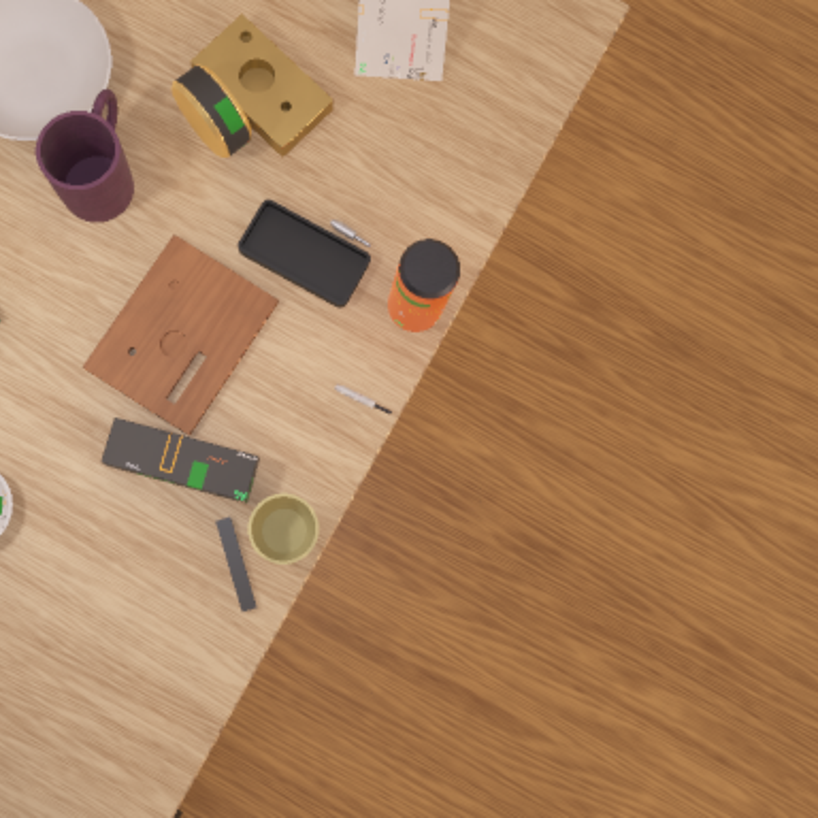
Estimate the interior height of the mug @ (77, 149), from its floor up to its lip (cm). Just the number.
9.3
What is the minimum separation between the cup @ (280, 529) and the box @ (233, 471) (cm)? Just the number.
1.2
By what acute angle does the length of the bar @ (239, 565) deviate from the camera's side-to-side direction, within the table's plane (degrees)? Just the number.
72
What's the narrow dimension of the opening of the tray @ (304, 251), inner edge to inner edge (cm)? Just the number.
5.2
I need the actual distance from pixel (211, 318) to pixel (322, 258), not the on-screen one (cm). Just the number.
12.2
